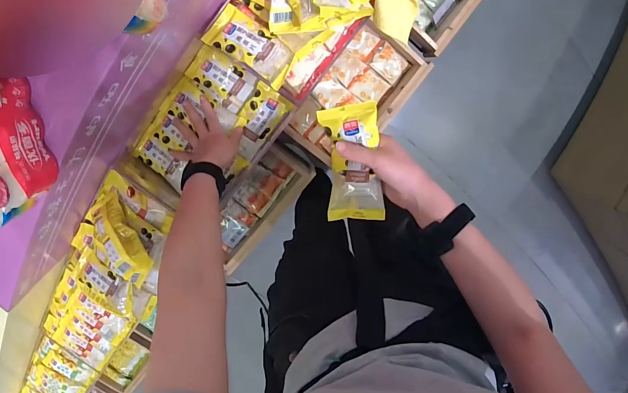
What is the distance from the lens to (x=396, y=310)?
38.8 cm

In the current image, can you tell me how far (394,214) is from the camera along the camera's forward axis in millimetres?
427

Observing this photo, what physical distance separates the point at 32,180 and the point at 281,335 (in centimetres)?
34.9

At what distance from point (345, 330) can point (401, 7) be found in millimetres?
423

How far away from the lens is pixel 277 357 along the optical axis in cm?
43.1

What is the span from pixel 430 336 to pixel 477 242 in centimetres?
11.6

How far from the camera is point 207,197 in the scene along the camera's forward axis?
0.423 metres

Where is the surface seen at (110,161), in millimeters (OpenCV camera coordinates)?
(-320, -54, 507)

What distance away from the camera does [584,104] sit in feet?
3.943

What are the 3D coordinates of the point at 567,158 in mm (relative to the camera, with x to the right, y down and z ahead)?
(1092, -143, 1258)

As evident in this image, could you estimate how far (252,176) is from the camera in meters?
0.849

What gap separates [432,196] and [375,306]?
0.444 ft

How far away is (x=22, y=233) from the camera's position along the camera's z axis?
1.096 feet

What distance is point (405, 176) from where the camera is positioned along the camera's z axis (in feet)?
1.234

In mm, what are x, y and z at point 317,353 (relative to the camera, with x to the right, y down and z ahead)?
(8, 172, 373)

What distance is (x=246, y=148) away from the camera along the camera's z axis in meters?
0.592
